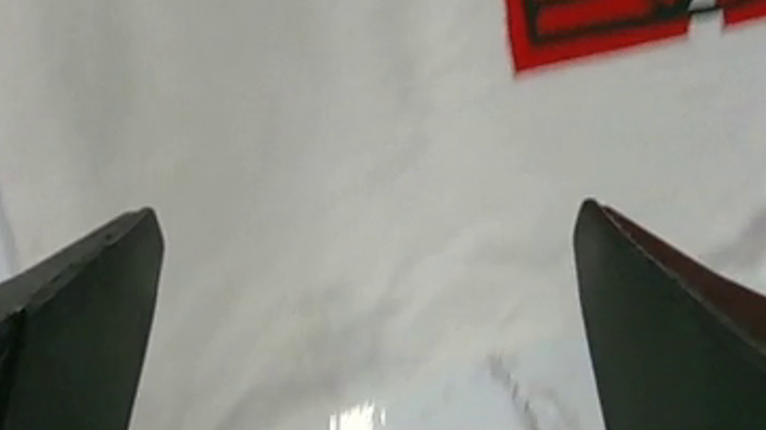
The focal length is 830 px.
<question>Should you shift left or right to be lined up with the white t-shirt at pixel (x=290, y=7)?</question>
<answer>left</answer>
<question>What's the approach distance from the fingertips to the white t-shirt? No need to be exact. Say it as you would aloud.</question>
<answer>one hundred sixty-seven millimetres</answer>
